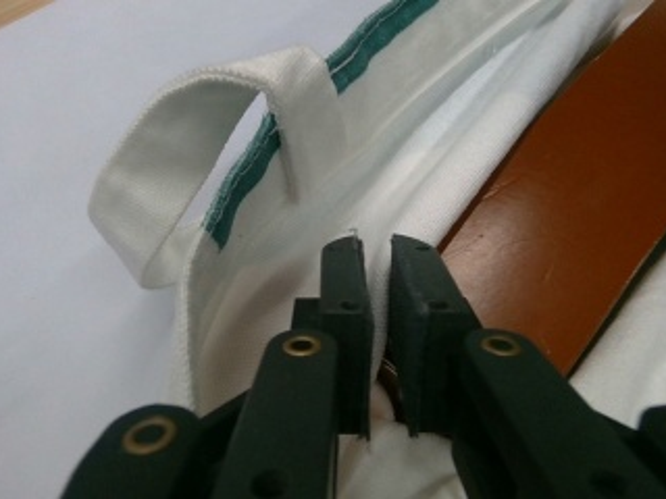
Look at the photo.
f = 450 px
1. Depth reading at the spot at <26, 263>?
Approx. 19.5 centimeters
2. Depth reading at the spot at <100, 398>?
Approx. 16.0 centimeters
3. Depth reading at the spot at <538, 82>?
Approx. 15.6 centimeters
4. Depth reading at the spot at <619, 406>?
Approx. 11.1 centimeters
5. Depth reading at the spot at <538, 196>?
Approx. 13.7 centimeters
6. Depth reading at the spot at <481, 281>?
Approx. 11.5 centimeters
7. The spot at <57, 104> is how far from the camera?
Approx. 25.0 centimeters
